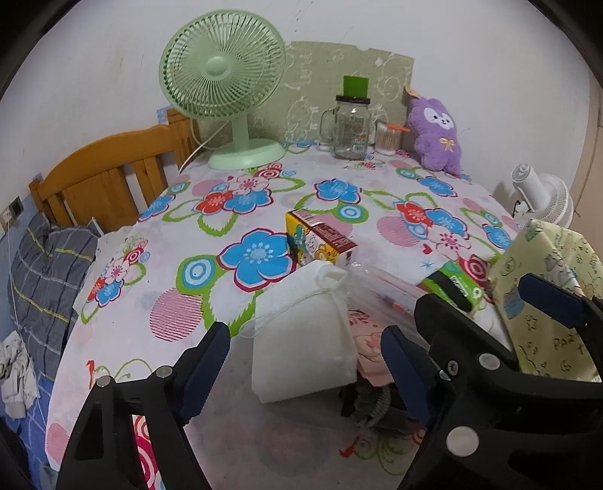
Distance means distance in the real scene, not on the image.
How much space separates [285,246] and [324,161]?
27.8 centimetres

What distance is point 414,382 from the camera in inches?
2.75

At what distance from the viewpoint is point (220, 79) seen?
25.6 cm

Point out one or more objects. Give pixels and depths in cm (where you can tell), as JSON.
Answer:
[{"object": "glass jar mug", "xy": [351, 128]}, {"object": "green desk fan", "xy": [222, 83], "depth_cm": 26.4}, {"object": "cotton-swab pot", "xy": [386, 140], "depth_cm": 47.2}, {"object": "white drawstring pouch", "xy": [302, 336], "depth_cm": 12.7}, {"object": "pink printed cloth", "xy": [368, 339], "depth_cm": 13.5}, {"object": "small printed carton", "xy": [320, 241], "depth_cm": 18.0}]

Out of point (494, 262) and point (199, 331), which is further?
point (494, 262)

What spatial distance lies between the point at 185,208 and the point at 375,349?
0.321 metres

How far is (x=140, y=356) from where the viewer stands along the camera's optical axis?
0.151 m

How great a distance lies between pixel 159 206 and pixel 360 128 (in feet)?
1.323

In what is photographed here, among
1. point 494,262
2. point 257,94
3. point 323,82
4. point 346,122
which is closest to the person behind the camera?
point 494,262

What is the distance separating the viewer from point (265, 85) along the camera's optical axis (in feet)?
0.974

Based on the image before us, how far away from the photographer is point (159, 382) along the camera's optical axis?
0.063 metres

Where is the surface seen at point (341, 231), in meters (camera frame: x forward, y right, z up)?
(0.270, 0.044, 0.038)

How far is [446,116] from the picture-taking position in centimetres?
41.4

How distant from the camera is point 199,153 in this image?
0.525 m

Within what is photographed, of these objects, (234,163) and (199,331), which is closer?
(199,331)

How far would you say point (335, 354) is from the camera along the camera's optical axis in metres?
0.111

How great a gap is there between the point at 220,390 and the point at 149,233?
0.789 feet

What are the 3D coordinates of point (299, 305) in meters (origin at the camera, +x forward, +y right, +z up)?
(0.142, -0.003, -0.026)
